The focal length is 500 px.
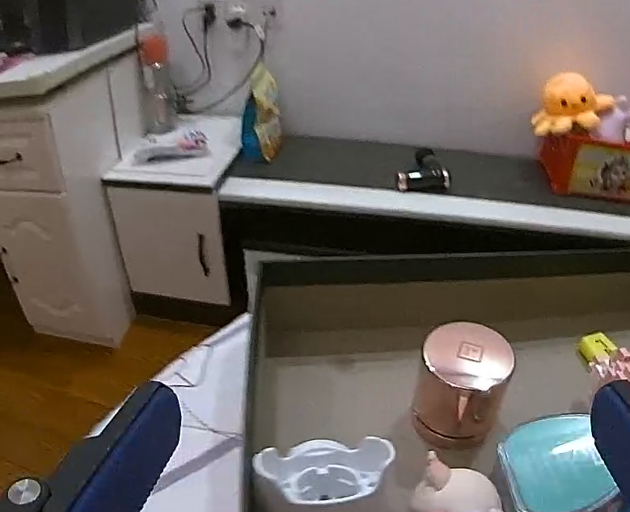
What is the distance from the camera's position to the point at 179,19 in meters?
1.240

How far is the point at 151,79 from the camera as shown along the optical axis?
1218 mm

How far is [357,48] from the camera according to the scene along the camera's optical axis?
122.7cm

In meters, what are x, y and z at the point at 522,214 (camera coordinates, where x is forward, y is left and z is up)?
(1.038, -0.458, 0.091)

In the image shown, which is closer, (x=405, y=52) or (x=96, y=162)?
(x=96, y=162)

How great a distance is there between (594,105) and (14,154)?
52.68 inches

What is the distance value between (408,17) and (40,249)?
3.558ft

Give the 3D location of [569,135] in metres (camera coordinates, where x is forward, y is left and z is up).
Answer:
(1.048, -0.599, 0.287)

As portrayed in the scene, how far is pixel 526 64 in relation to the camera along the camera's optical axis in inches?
45.77

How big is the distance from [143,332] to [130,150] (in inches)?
19.38

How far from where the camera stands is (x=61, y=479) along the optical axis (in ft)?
0.243

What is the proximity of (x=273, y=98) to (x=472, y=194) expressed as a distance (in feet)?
1.821

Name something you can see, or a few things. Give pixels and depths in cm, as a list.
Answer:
- glossy rose-gold canister (462, 385): 21.3 cm
- teal-lidded round box (556, 478): 18.2 cm
- dark-rimmed tray (250, 437): 19.7 cm
- white ribbed cup (325, 498): 17.1 cm

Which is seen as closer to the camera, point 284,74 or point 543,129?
point 543,129

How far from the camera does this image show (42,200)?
3.281ft

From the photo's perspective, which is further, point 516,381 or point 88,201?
point 88,201

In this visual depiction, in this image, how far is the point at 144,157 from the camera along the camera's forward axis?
1182 millimetres

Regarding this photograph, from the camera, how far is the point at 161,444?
0.103 m
